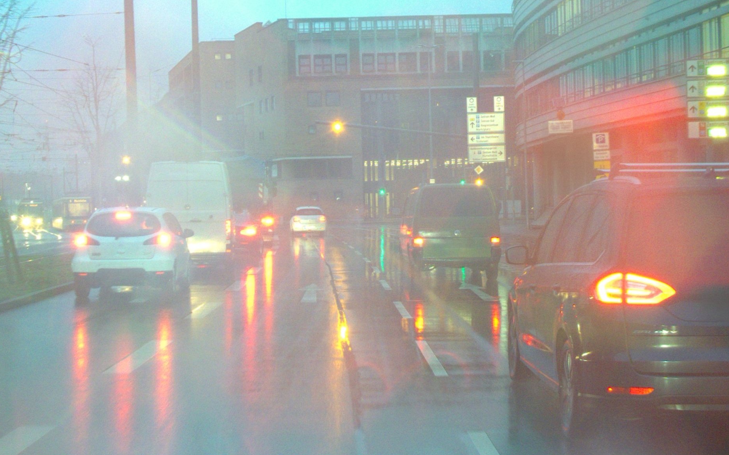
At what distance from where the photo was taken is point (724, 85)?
3682cm

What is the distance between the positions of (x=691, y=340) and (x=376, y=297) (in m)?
72.3

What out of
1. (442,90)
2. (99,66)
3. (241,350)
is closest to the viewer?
(241,350)

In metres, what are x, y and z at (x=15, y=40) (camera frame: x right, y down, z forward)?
(-6.38, -3.39, 24.52)

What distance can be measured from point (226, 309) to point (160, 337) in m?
6.98

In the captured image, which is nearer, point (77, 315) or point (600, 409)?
point (600, 409)

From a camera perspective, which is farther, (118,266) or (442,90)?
(442,90)

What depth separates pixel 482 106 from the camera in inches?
3120

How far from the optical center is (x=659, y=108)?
122ft

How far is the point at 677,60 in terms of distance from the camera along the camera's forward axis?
3701cm

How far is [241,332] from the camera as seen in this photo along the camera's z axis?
95.9 ft

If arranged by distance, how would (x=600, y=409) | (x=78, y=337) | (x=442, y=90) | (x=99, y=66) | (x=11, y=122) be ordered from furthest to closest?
(x=442, y=90)
(x=99, y=66)
(x=11, y=122)
(x=78, y=337)
(x=600, y=409)

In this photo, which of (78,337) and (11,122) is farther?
(11,122)

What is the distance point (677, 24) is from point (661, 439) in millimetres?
31025

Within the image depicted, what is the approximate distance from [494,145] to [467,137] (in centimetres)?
161

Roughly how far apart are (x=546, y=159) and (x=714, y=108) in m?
17.9

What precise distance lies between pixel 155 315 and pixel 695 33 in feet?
67.0

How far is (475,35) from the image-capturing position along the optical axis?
78.7 m

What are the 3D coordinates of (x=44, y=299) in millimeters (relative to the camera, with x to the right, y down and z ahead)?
(-5132, 1144, 21557)

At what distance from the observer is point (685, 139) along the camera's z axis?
37.2 meters

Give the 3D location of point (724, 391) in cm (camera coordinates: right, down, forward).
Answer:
(196, 89, 735)

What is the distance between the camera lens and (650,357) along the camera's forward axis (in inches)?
293

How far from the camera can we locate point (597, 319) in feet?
24.7
